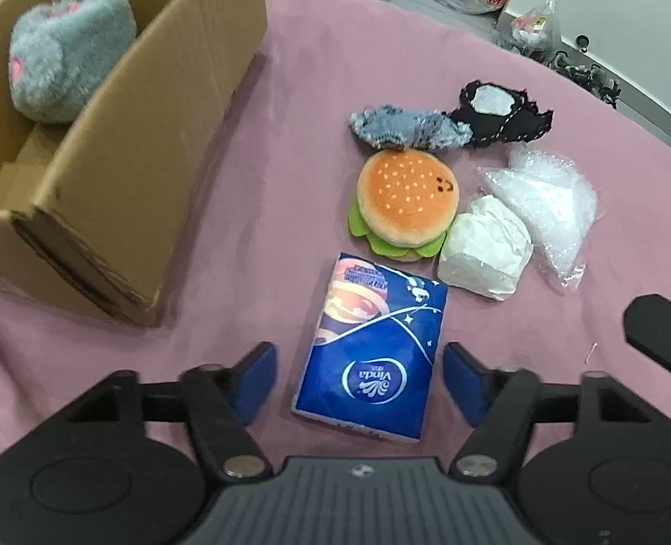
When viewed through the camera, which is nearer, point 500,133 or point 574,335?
point 574,335

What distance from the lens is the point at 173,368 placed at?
0.495 feet

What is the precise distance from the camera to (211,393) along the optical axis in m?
0.087

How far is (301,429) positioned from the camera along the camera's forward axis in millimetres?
148

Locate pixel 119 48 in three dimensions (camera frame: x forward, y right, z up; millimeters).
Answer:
(170, -122, 122)

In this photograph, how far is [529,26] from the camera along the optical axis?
2.559ft

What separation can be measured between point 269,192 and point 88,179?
0.105m

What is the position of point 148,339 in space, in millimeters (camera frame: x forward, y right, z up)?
(153, -79, -29)

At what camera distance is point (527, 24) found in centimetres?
78.1

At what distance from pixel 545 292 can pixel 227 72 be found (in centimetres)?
19.1

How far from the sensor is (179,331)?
0.157m

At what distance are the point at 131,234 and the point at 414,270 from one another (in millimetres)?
122

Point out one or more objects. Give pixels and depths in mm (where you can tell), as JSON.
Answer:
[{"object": "clear bubble bag", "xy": [544, 205]}, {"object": "plush burger", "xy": [405, 203], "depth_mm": 165}, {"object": "grey plush", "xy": [66, 53], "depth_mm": 142}, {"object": "open cardboard box", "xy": [152, 123], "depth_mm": 115}, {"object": "pink bed", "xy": [659, 197], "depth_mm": 214}, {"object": "pink bedsheet", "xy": [606, 112], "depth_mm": 239}]

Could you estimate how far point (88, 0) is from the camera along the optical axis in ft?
0.493

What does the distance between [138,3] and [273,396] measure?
23.9 centimetres

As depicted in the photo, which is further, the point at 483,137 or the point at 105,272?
the point at 483,137

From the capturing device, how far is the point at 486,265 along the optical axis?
0.540 ft

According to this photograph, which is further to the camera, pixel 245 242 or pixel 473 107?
pixel 473 107
